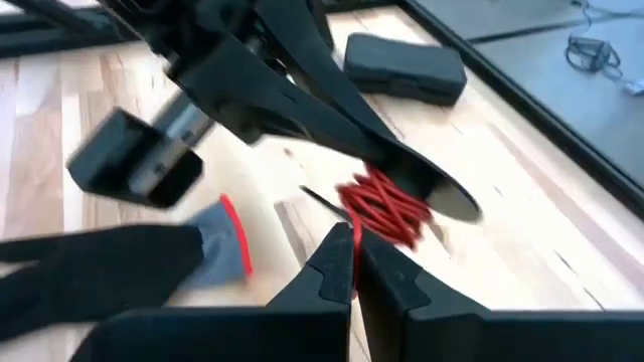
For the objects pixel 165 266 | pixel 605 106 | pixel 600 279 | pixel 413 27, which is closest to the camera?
pixel 165 266

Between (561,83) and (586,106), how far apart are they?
197 mm

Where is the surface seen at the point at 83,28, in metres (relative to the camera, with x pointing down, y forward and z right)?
(-0.201, 0.419, -0.313)

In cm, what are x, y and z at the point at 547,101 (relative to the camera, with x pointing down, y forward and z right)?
(-44.9, 177.1, 123.3)

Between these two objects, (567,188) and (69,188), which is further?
(567,188)

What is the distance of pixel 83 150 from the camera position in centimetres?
12.8

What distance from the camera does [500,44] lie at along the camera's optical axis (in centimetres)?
207.9

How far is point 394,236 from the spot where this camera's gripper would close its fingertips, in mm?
28

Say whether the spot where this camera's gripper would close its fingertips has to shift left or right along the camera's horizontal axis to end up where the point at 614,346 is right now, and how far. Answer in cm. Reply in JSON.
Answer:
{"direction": "right", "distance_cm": 2.2}

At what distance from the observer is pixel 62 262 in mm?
251

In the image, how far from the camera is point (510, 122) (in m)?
0.426

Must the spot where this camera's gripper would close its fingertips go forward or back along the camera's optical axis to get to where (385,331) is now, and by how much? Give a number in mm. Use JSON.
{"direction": "back", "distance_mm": 38}

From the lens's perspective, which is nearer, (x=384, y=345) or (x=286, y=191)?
(x=384, y=345)

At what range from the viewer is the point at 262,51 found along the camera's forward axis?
0.149m

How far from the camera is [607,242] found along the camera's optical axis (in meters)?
0.326

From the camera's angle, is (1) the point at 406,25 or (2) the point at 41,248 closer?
(2) the point at 41,248

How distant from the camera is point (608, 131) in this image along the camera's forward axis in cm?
165.6

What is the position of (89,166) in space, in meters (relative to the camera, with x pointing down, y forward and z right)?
(-0.006, 0.125, -0.091)

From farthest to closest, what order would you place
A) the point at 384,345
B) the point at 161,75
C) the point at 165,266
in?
the point at 161,75
the point at 165,266
the point at 384,345

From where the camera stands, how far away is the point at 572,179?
374mm

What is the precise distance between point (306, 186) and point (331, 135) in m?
0.208

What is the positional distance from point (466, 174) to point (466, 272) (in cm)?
11.9

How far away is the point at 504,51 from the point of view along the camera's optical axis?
2032mm

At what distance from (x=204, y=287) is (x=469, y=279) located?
22.9cm

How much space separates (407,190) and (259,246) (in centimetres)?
18.7

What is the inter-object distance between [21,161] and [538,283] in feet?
1.666

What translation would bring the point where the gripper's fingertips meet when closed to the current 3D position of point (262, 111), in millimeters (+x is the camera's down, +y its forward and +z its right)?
(-48, 24, -36)
